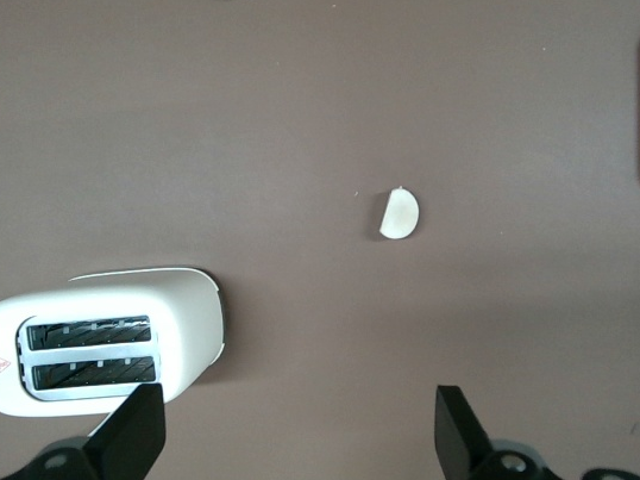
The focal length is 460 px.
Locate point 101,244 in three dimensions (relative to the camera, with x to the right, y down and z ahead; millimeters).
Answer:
(-296, 6, 628)

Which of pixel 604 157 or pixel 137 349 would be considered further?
pixel 604 157

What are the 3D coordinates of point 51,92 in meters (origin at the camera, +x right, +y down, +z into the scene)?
(-0.361, -0.198, 0.621)

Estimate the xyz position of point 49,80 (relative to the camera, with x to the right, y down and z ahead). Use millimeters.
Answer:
(-364, -214, 620)

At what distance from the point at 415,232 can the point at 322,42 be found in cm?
27.8

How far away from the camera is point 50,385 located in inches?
19.38

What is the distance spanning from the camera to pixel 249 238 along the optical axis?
618 millimetres

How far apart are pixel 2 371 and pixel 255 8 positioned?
0.514 m

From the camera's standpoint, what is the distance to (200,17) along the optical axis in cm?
60.7

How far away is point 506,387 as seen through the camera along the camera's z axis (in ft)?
2.003

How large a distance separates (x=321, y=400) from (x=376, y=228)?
244mm

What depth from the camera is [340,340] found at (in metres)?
0.618

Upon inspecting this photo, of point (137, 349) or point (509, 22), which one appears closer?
point (137, 349)

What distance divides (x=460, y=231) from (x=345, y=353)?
22.3 centimetres

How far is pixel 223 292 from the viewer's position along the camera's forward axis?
62.3 centimetres

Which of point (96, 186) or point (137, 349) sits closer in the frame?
point (137, 349)

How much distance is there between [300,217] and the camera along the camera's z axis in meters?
0.613

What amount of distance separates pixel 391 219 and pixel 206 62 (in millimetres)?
321

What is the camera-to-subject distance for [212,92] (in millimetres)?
611

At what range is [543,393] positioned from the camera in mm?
608

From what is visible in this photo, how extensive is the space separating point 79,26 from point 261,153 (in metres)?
0.297
